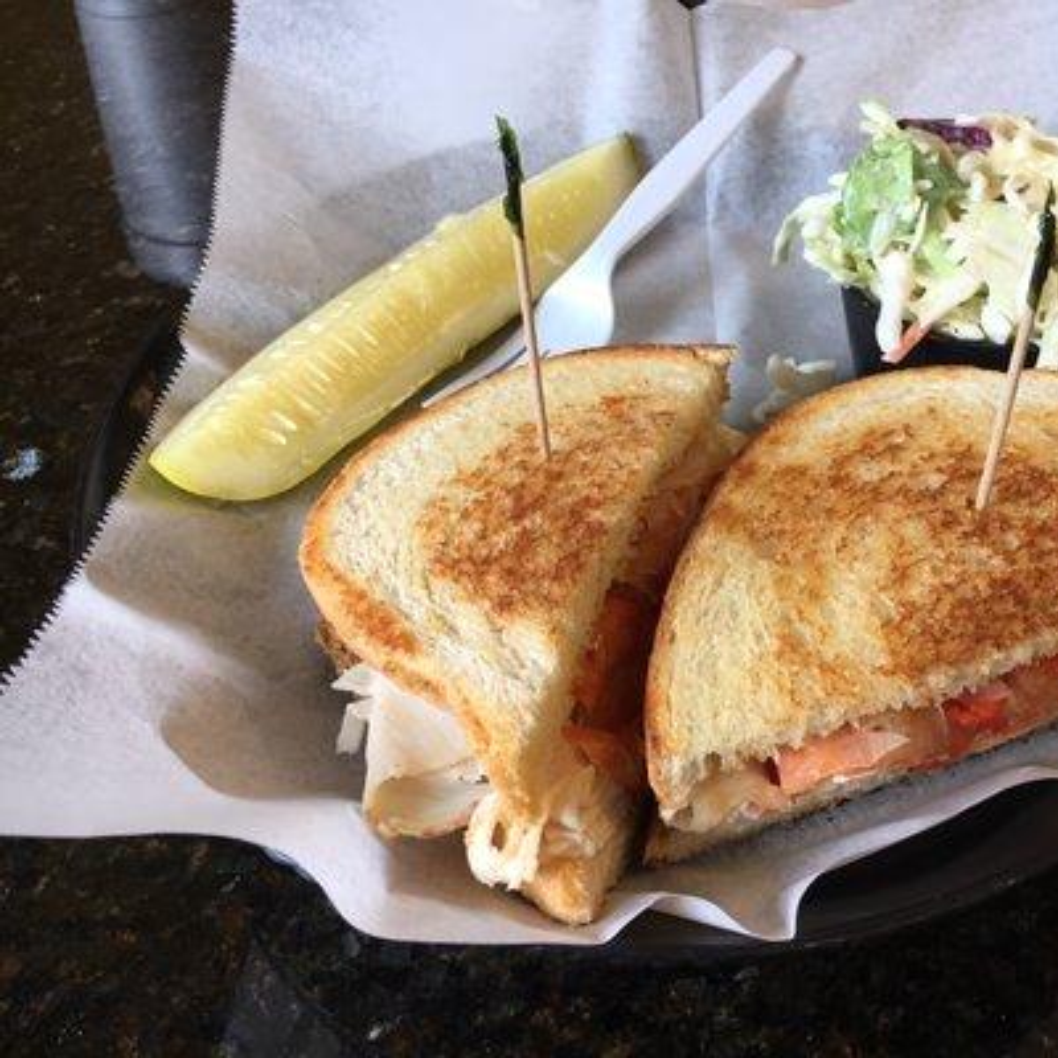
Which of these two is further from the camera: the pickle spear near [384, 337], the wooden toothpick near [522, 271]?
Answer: pickle spear
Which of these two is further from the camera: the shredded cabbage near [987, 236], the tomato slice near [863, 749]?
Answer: shredded cabbage
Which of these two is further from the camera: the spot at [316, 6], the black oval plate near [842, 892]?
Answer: spot at [316, 6]
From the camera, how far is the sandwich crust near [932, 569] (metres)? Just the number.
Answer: 0.431
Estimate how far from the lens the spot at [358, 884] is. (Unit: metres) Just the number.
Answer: 0.379
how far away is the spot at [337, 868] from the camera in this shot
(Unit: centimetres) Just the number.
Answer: 38.1
